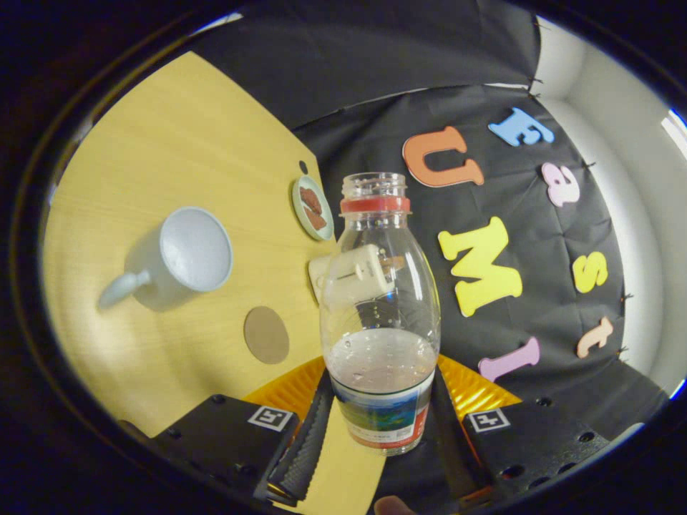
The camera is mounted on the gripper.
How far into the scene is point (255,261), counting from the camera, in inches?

16.1

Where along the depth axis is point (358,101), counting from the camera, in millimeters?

882

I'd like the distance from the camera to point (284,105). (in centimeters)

81.0

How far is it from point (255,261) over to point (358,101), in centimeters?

100.3

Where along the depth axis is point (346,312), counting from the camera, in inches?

3.8

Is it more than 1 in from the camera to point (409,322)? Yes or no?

yes

